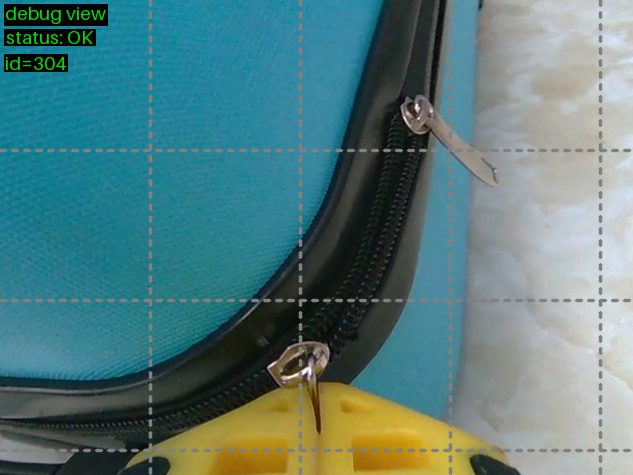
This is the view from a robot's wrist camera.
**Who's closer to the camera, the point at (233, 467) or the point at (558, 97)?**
point at (233, 467)

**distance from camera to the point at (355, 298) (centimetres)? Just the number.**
9

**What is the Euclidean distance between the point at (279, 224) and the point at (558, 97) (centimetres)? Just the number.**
24

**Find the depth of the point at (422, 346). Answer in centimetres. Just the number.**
15

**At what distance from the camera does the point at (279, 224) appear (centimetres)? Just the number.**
9

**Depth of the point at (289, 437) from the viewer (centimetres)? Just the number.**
7

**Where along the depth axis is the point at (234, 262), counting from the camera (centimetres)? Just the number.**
8

